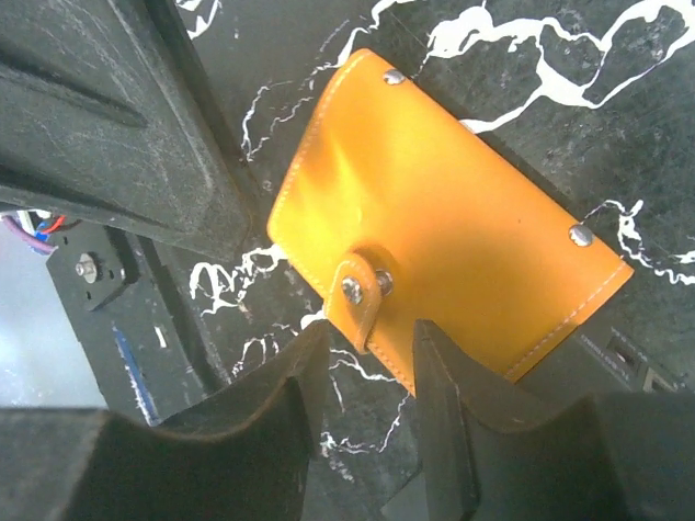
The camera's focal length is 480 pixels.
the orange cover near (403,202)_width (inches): 4.1
